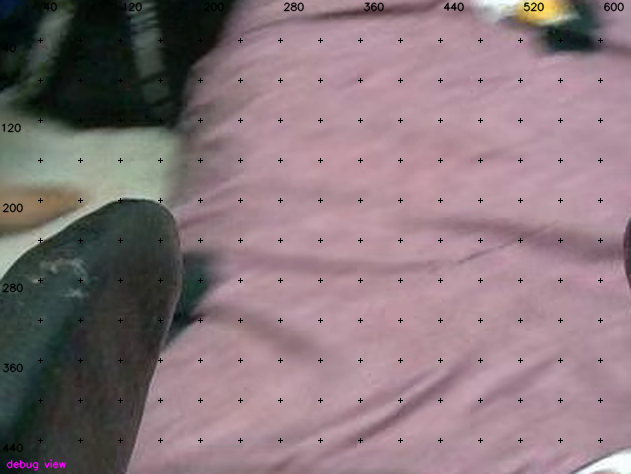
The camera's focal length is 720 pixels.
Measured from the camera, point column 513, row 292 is 397 mm away.
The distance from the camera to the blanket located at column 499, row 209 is 443 mm.
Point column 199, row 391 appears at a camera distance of 362 mm.
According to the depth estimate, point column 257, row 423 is 342 mm from the camera.
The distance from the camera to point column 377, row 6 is 632 mm.
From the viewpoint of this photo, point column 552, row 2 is 646 mm away.
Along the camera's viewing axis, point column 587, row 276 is 412 mm out.
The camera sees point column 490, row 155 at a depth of 488 mm.
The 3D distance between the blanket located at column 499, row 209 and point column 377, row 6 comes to 275 mm.
